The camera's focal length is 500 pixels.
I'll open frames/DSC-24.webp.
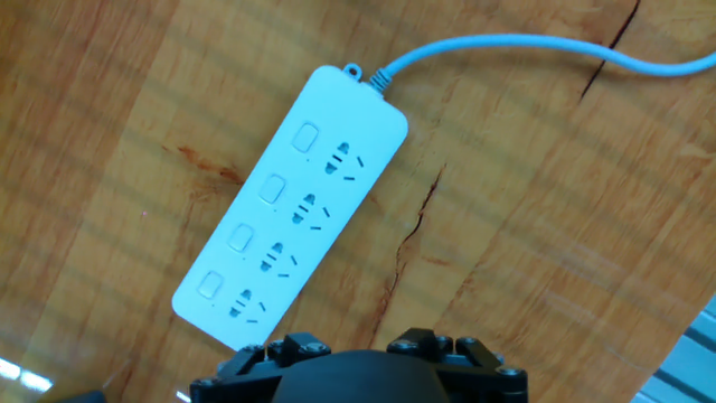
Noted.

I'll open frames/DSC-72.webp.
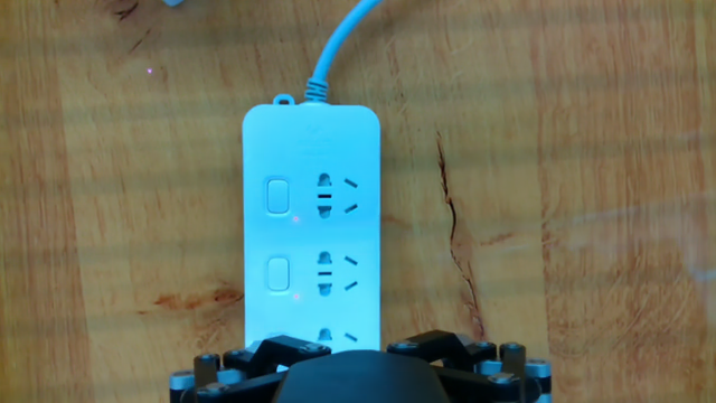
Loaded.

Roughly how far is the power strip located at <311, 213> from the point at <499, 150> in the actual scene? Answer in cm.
12.1

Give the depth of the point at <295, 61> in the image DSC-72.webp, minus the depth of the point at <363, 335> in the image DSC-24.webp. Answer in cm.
-10.5

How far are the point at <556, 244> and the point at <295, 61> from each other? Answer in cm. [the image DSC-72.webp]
19.3

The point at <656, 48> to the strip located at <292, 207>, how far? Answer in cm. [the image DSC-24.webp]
27.6

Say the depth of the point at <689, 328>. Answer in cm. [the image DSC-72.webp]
32.0

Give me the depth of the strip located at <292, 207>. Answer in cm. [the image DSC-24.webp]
35.3

